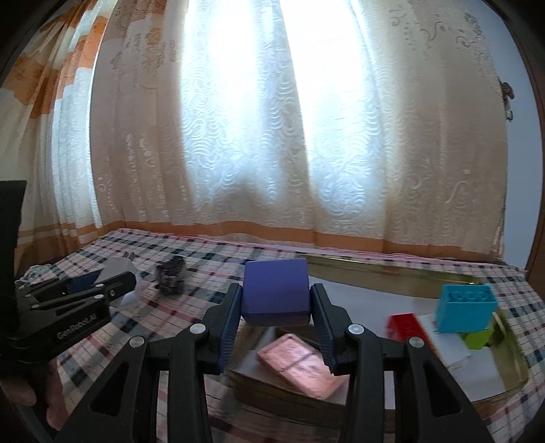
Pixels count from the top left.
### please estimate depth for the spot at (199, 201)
44.5 centimetres

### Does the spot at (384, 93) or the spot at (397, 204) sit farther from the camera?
The spot at (397, 204)

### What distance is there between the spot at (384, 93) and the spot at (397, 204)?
21.3 centimetres

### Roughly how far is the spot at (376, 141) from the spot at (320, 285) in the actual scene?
30.7 centimetres

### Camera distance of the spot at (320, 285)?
11.1 centimetres

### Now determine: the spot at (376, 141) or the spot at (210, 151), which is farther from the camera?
The spot at (210, 151)

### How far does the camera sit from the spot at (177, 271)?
28.2 centimetres

